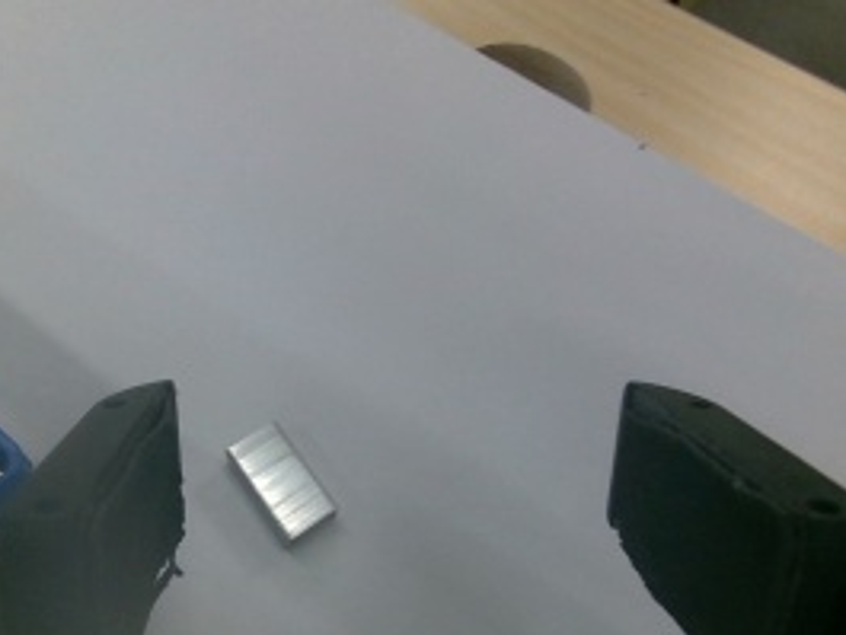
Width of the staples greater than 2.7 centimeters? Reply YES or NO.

NO

